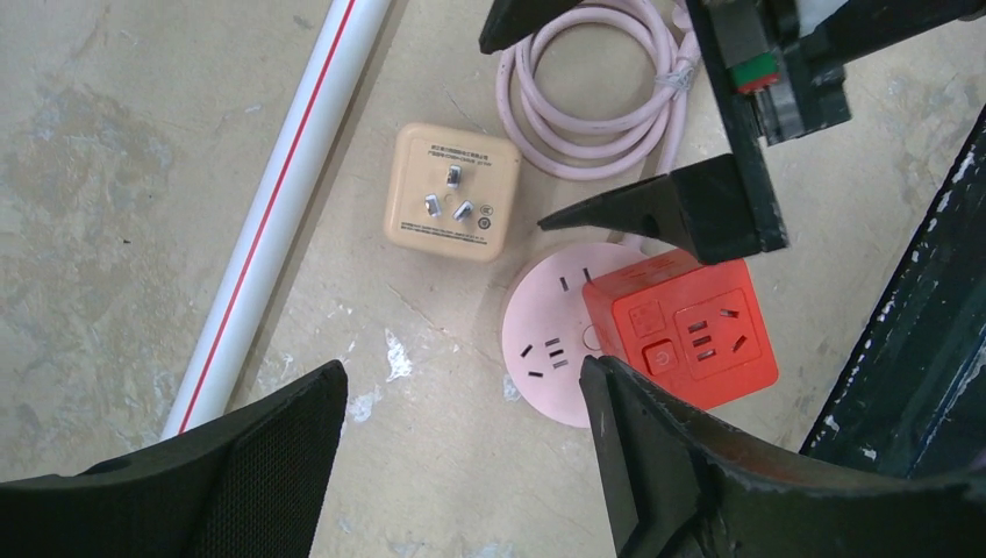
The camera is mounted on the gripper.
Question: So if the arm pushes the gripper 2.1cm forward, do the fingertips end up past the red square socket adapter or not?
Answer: No.

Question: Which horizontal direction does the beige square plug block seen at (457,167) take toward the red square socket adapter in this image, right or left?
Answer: Right.

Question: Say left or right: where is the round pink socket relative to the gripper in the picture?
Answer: Right.

